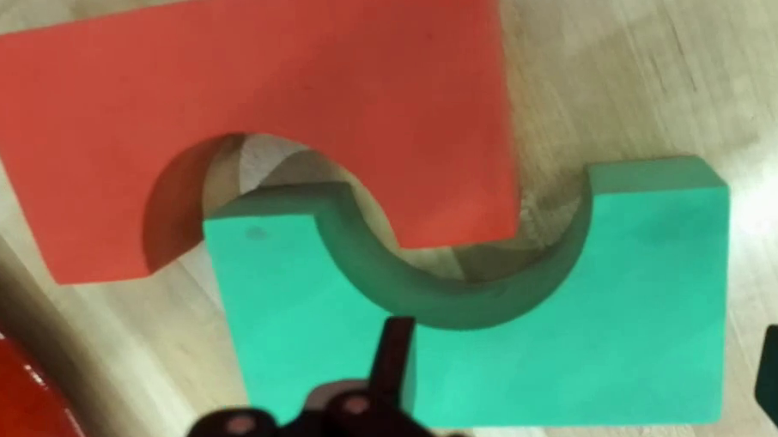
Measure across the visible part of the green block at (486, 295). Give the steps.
Real span ≈ 14.9 cm
Edges: (223, 302), (725, 289)
Span in pixels = sqrt((725 - 223)^2 + (302 - 289)^2) = 502 px
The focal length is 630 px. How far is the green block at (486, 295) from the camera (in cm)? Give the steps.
Depth = focal length * real span / span in pixels = 630 * 14.9 / 502 = 18.7 cm
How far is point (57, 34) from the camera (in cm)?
17.2
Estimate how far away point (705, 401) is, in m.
0.191
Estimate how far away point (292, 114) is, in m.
0.172
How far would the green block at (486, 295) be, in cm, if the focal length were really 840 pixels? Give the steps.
Depth = focal length * real span / span in pixels = 840 * 14.9 / 502 = 24.9 cm
